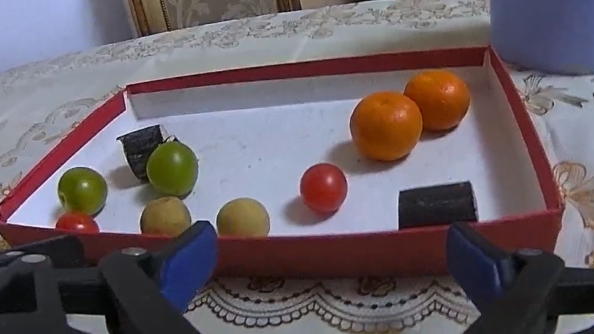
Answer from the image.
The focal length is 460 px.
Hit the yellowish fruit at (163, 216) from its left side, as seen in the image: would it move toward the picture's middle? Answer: yes
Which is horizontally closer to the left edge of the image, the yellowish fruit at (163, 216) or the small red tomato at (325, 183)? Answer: the yellowish fruit
